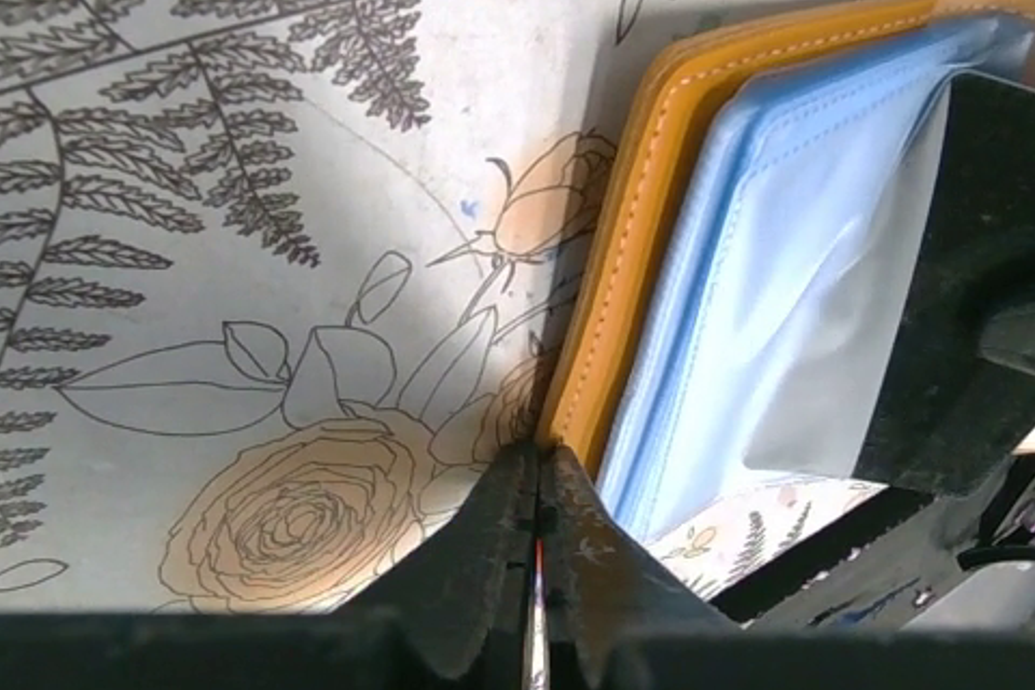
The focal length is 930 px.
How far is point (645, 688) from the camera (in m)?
0.03
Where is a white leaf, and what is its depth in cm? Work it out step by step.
Location: (171, 389)
Opposite edges: (63, 388), (279, 388)
Size in pixels = 279 - 63 = 216 px
True size ~ 2.4 cm
Distance = focal length * true size / size in pixels = 930 * 2.4 / 216 = 10.3 cm
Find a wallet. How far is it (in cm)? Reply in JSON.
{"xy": [807, 113], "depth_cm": 12.2}
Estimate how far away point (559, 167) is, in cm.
11.4
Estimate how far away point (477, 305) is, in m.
0.12
